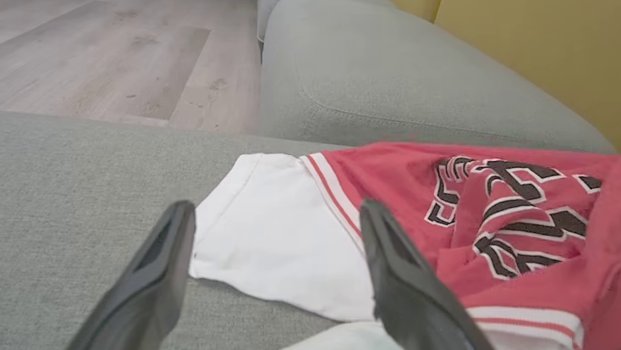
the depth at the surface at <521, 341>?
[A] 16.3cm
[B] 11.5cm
[A] 16.3cm
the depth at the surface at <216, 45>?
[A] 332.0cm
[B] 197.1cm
[B] 197.1cm
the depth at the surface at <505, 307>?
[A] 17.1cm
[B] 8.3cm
[A] 17.1cm
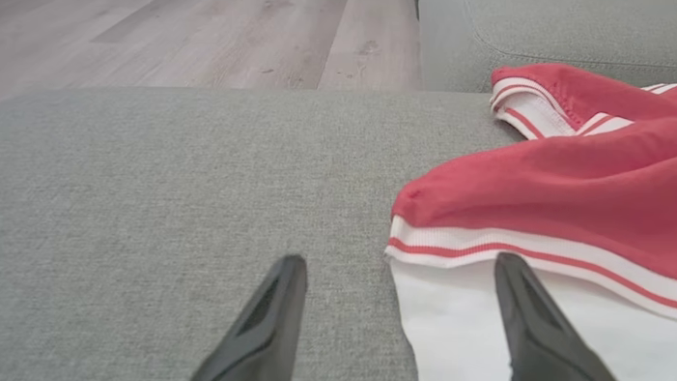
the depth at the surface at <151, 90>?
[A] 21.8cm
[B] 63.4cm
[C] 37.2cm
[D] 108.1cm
[C] 37.2cm
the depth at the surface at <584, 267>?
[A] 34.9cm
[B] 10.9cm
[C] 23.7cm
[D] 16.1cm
[D] 16.1cm
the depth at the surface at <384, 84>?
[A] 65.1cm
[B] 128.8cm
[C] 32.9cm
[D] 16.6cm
[B] 128.8cm
